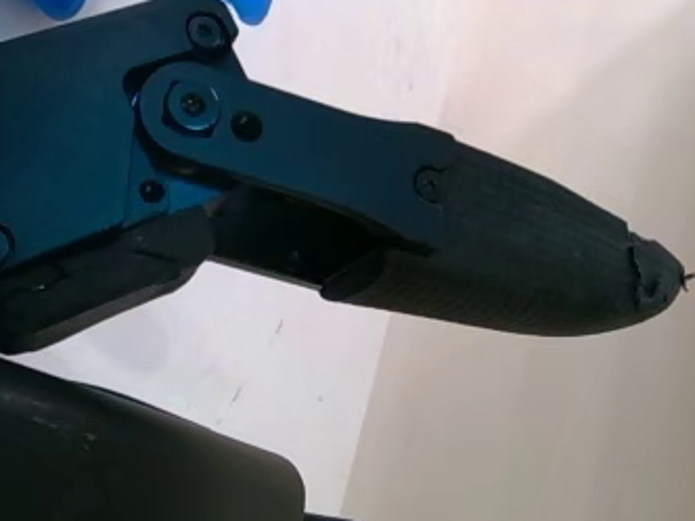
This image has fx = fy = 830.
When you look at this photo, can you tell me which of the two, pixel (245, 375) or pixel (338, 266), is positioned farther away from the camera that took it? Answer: pixel (245, 375)
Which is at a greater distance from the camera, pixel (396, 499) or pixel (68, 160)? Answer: pixel (396, 499)
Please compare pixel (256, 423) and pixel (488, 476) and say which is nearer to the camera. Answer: pixel (256, 423)
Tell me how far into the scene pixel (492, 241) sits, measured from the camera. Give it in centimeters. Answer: 9.4
